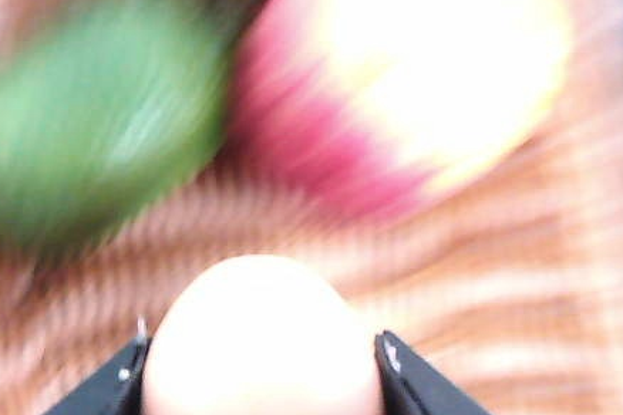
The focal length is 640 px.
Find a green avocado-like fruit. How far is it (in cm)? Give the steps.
Position in the image: (103, 115)
Opposite edges: (34, 38), (147, 202)
Apparent size = √((147 - 34)² + (202 - 38)²) = 199 px
Physical size ≈ 4.9 cm
Distance from the camera = focal length · physical size / apparent size = 640 · 4.9 / 199 = 15.8 cm
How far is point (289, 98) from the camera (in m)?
0.147
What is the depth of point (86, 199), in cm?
15.7
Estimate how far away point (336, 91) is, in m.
0.143
